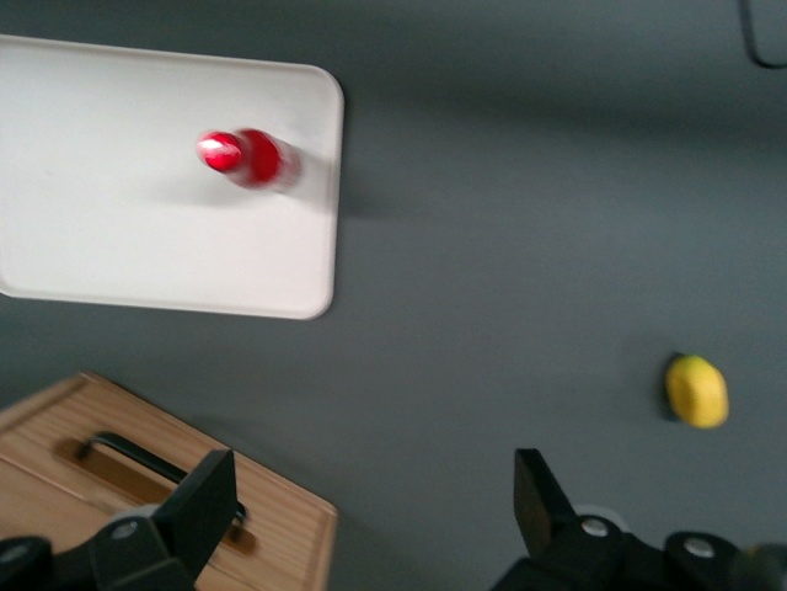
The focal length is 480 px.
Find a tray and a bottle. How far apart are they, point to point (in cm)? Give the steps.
Tray: pixel (123, 222), depth: about 51.6 cm
Bottle: pixel (251, 156), depth: about 35.1 cm
Offset across the image: about 19.4 cm
Depth offset = 51.6 - 35.1 = 16.5 cm
Straight-line distance = sqrt(offset across the image^2 + depth offset^2) = sqrt(19.4^2 + 16.5^2) = 25.5 cm
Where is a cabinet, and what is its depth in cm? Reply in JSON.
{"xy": [148, 491], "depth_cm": 44.3}
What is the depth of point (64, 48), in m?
0.479
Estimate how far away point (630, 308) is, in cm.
55.6
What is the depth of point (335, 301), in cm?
54.2
